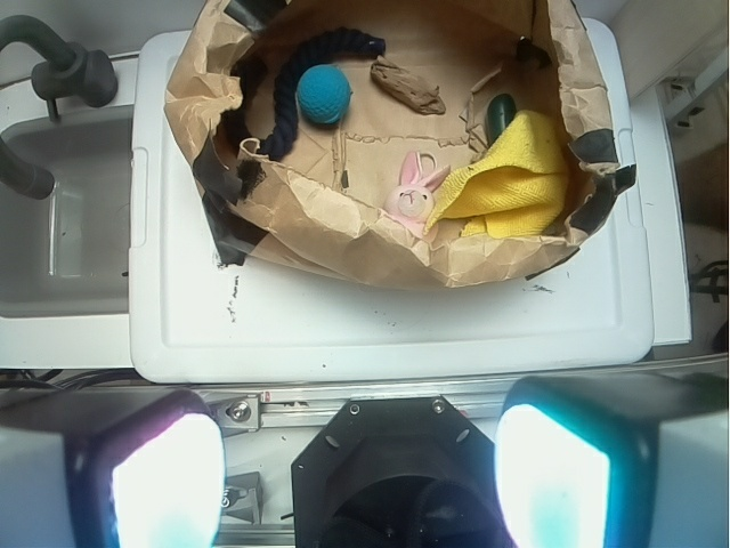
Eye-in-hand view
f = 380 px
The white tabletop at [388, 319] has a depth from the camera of 11.6 in.
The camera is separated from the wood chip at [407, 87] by 11.5 in.
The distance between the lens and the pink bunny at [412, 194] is 10.4 in.
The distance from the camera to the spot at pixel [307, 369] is 11.5 in.
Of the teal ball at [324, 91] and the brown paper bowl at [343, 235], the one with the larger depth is the teal ball.
